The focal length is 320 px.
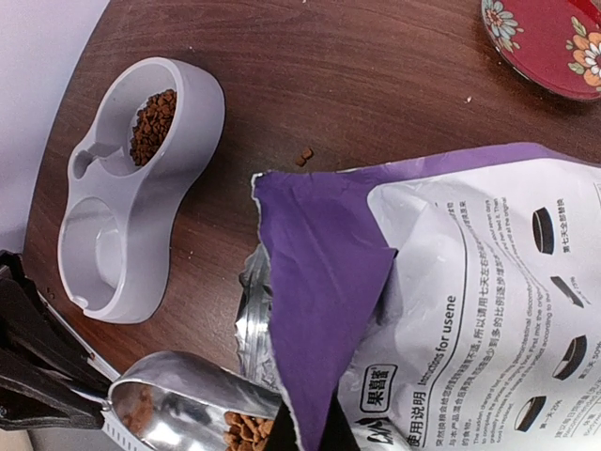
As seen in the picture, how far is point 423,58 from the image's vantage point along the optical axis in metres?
0.249

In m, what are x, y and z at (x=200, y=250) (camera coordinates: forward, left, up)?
(0.300, 0.102, -0.026)

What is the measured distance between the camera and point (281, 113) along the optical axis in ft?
0.933

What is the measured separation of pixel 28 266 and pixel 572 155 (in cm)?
76.4

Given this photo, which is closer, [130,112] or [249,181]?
[249,181]

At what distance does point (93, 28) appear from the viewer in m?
0.402

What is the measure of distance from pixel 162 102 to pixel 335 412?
33.6 centimetres

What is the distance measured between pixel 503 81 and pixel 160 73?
1.105ft

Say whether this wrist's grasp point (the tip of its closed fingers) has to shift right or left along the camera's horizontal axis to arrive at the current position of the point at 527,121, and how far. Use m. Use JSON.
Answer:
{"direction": "right", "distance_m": 0.191}

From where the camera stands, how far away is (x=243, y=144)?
0.293 m

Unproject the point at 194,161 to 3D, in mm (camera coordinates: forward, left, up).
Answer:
(289, 106, 60)

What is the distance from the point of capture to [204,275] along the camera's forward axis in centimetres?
29.7

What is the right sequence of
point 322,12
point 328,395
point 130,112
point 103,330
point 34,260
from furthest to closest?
point 34,260, point 103,330, point 130,112, point 322,12, point 328,395

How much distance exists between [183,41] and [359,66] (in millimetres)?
224

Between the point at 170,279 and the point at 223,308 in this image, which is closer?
the point at 223,308

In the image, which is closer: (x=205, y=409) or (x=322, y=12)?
(x=205, y=409)

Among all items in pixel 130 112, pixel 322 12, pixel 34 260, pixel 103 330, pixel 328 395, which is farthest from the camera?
pixel 34 260

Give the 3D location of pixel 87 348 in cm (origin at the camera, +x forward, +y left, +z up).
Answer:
(35.0, 30.4, -17.4)

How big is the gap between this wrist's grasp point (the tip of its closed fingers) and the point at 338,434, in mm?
28

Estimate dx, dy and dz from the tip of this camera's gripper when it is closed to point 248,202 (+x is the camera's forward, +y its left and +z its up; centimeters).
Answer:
(19.6, 5.4, 7.4)

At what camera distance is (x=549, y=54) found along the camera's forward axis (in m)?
0.206

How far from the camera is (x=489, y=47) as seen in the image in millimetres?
231

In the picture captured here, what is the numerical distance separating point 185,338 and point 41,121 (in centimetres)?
44.8

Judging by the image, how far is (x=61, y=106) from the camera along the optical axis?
1.330ft

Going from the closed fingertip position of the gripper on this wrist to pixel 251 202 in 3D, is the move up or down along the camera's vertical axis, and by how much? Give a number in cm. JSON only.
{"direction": "up", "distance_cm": 7.3}

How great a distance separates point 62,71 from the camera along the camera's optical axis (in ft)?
1.285

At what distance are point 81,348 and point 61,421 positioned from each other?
34.2 centimetres
